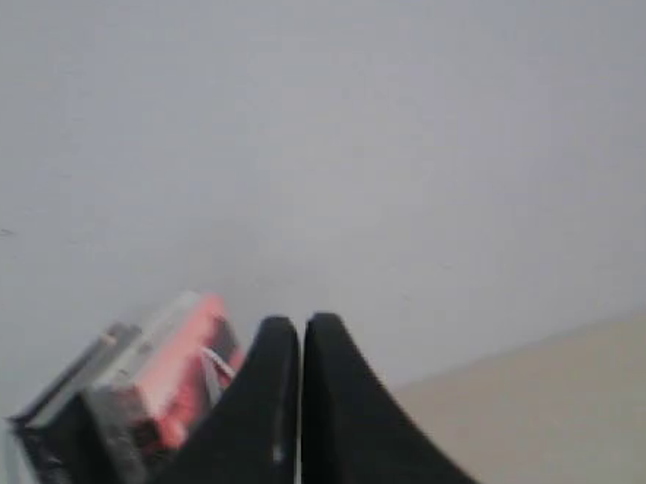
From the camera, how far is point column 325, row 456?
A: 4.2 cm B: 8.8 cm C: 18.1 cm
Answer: B
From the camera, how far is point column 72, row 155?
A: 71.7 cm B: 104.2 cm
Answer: A
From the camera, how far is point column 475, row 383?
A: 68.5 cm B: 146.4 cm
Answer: A
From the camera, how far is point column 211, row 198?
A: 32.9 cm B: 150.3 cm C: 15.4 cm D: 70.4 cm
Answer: D
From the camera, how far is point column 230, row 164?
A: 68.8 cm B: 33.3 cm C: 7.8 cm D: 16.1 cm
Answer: A
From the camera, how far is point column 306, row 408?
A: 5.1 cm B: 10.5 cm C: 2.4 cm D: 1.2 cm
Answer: B
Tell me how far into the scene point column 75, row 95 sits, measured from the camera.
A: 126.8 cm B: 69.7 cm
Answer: B
